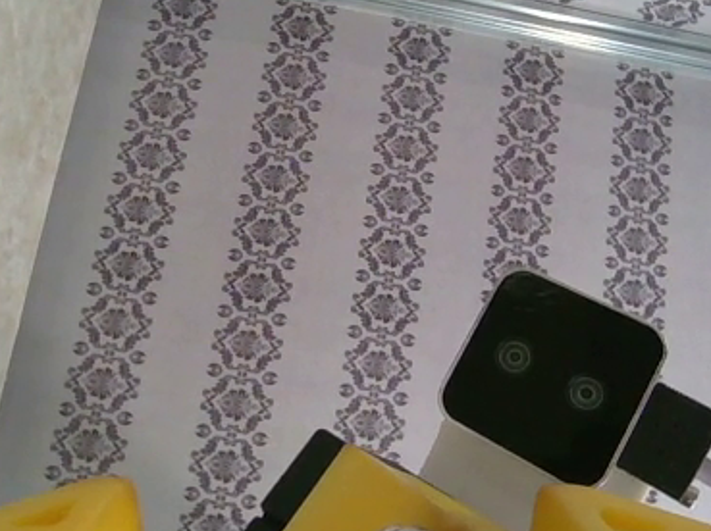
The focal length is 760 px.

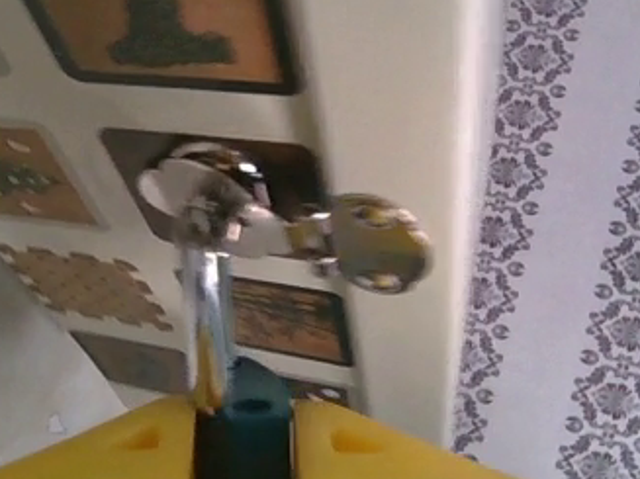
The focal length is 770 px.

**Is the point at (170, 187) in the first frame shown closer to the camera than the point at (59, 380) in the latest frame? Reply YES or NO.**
NO

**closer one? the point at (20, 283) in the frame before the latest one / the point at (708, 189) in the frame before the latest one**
the point at (20, 283) in the frame before the latest one

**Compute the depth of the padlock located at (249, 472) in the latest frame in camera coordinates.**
0.082 m

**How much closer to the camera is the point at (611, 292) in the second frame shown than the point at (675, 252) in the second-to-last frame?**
0.129 m

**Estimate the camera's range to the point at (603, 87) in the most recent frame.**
0.754 m

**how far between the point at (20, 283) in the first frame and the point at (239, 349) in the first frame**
0.219 m

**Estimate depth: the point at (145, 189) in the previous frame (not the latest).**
0.781 m

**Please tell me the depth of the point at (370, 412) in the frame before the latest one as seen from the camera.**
0.767 m

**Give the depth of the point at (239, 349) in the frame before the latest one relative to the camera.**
0.761 m

